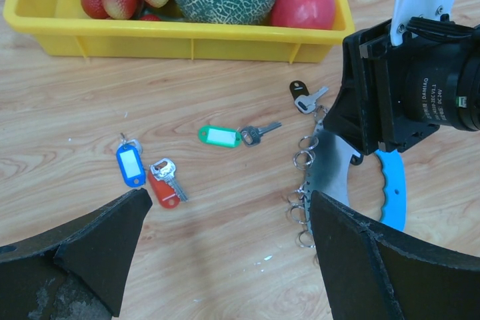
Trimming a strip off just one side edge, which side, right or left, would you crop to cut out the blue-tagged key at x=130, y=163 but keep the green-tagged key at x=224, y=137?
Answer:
left
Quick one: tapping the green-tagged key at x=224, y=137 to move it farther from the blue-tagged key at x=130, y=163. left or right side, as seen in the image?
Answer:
left
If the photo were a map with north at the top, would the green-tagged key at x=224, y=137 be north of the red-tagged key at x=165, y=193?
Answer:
yes
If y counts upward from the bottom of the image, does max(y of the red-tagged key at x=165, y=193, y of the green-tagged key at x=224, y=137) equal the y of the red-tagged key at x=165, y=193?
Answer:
no
